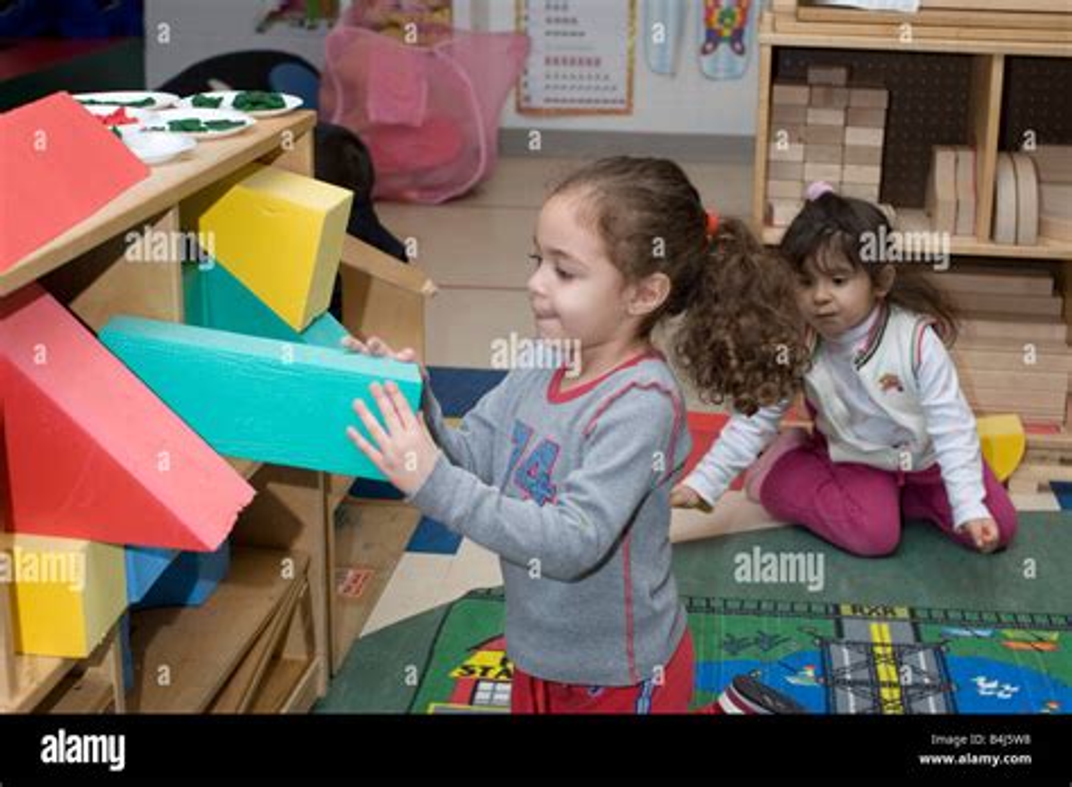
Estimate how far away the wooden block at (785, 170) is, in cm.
327.0
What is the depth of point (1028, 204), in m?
3.154
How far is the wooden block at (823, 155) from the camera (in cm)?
326.6
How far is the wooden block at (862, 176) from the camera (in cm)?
328.3
